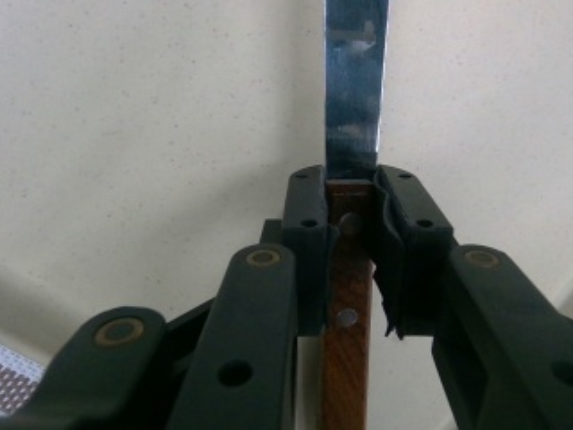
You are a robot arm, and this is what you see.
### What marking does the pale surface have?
It is dotted with small dark specks.

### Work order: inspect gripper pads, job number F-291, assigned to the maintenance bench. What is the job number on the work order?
The job number is F-291.

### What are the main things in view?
A knife, gripper jaws, a pale speckled surface

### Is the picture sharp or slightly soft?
Slightly soft and grainy

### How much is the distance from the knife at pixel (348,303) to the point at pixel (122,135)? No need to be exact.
About 7 centimeters, straight-line.

